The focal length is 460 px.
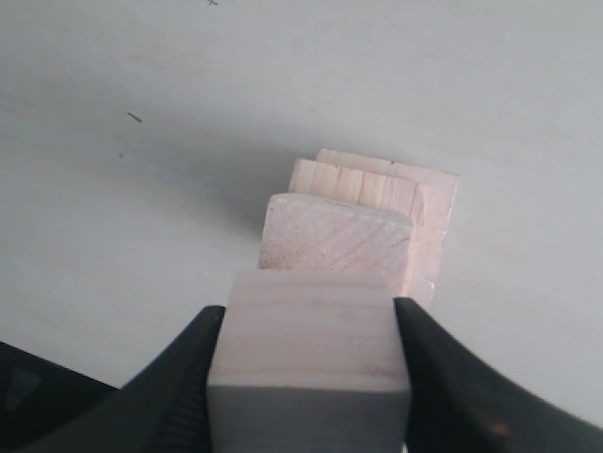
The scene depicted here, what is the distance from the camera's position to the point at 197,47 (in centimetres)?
36.0

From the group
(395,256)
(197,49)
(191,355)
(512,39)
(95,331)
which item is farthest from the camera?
(95,331)

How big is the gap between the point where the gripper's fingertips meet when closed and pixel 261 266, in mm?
46

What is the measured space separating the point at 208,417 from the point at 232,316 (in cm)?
2.2

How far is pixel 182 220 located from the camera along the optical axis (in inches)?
14.57

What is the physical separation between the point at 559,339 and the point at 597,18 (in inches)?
8.49

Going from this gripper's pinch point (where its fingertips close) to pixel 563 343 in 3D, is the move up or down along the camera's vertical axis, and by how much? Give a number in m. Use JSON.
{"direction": "down", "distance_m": 0.059}

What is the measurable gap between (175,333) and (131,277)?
0.058 m

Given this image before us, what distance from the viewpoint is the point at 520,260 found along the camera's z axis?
32.4 cm

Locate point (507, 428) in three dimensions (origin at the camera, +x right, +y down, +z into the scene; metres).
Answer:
(0.028, 0.030, 0.064)

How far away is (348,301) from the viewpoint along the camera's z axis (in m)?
0.115

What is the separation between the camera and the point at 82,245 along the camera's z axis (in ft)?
1.274

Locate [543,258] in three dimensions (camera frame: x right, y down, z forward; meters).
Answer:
(0.167, 0.034, 0.322)

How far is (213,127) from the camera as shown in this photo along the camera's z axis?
0.361 m

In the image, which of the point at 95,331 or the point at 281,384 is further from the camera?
the point at 95,331

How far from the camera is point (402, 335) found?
10.4cm

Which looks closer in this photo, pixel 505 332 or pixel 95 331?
pixel 505 332

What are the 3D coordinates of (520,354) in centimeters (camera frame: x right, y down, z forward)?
(15.4, 10.2, 32.8)

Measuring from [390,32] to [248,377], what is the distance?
0.294 m

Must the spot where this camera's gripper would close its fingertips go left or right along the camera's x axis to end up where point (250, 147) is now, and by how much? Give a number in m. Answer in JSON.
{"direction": "left", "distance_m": 0.040}

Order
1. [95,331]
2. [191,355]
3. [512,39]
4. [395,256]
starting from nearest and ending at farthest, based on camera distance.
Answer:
[191,355]
[395,256]
[512,39]
[95,331]

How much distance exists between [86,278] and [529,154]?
35.4 centimetres

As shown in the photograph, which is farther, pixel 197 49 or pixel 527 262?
pixel 197 49

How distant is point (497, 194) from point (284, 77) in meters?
0.175

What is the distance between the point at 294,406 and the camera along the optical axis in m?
0.097

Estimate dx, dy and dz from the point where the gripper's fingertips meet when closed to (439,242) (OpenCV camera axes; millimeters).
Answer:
(75, -15, 136)

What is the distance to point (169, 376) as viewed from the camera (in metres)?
0.084
